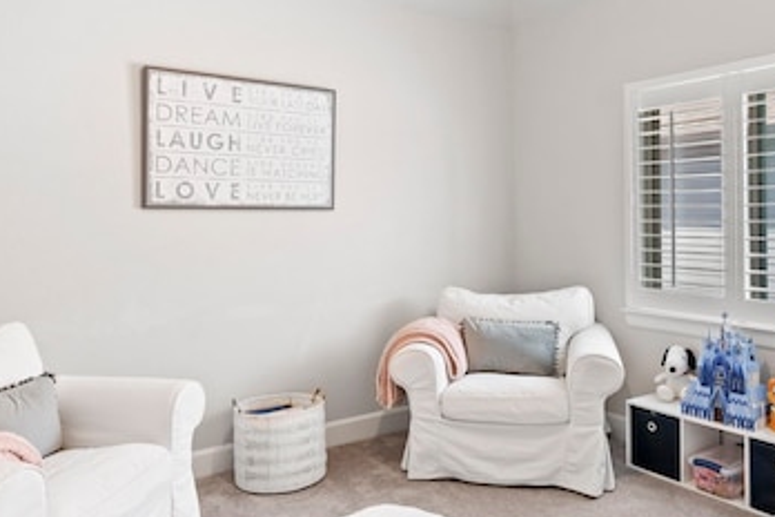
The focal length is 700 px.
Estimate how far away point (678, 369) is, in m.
3.246
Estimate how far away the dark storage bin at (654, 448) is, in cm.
315.4
